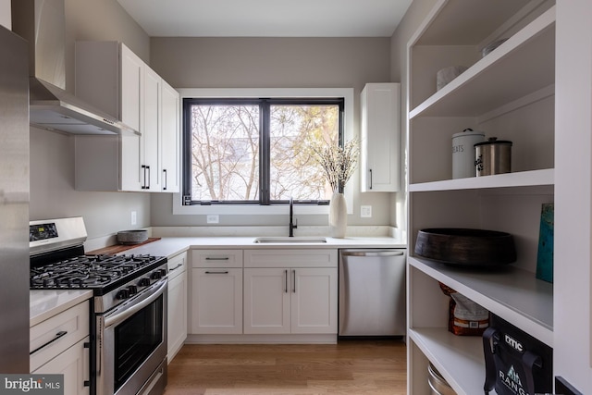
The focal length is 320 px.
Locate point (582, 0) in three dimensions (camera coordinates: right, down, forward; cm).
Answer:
(49, -33, 54)

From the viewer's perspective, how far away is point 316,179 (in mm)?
3303

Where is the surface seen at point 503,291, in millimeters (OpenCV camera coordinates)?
(617, 280, 954)

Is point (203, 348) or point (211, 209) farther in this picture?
point (211, 209)

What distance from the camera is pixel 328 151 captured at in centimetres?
314

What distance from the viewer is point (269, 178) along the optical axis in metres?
3.31

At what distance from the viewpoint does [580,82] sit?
0.55m

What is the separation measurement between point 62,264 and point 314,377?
1.74 metres

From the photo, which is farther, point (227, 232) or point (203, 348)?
point (227, 232)

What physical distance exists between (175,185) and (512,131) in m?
2.71

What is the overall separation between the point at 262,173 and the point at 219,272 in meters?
1.12

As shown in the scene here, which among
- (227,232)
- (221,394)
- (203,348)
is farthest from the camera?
(227,232)

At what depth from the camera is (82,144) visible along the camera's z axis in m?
2.17

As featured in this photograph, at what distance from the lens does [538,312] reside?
2.53ft

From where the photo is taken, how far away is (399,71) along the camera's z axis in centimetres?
297

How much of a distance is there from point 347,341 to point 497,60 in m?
2.50

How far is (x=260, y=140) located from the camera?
3305 mm

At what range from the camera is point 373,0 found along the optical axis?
104 inches

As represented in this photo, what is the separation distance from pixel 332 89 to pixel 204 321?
2.46 m

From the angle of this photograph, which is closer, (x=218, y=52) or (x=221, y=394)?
(x=221, y=394)

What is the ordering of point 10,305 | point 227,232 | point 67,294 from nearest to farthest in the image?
1. point 10,305
2. point 67,294
3. point 227,232

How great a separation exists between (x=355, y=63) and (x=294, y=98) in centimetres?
71

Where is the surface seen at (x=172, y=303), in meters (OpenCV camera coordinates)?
(-0.90, 0.77, 2.33)
